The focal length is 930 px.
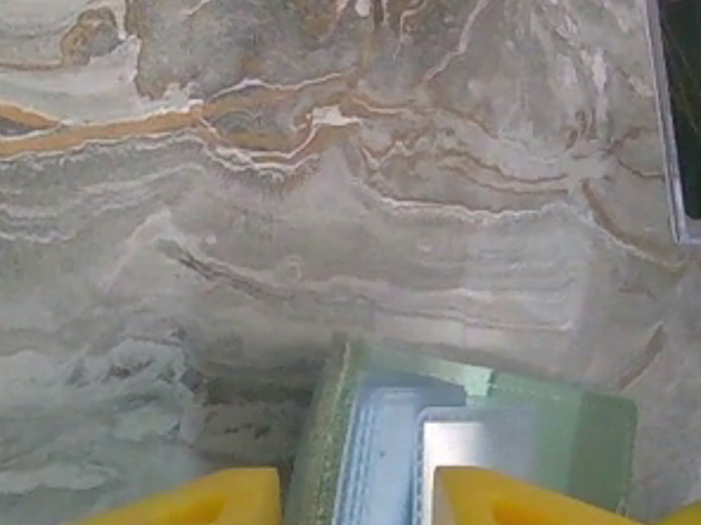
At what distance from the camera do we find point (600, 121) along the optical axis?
215mm

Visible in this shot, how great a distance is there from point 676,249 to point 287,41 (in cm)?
13.5

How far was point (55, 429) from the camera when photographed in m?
0.13

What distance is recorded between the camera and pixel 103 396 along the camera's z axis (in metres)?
0.13

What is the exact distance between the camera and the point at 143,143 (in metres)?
0.13

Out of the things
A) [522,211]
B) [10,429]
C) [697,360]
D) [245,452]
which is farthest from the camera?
[697,360]

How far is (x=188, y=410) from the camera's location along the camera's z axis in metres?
0.14

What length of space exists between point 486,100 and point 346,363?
0.06 m

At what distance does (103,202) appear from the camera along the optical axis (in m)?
0.13

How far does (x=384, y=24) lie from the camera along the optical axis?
0.545 feet

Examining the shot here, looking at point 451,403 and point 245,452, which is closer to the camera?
point 245,452

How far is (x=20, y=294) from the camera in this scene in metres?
0.12

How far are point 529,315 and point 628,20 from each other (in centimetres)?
8.0

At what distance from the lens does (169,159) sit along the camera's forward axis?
0.14 meters

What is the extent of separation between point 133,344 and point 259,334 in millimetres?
23

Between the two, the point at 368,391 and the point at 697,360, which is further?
the point at 697,360

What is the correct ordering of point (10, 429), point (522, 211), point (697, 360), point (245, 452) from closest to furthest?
point (10, 429) < point (245, 452) < point (522, 211) < point (697, 360)

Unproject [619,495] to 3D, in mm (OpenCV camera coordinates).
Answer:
(62, 54, 222)

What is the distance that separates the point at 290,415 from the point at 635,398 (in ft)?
0.36

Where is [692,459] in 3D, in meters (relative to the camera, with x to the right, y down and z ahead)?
(0.090, 0.051, 0.250)

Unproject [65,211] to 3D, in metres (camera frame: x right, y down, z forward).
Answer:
(-0.039, -0.007, 0.126)

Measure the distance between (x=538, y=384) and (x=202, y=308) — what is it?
8.7cm
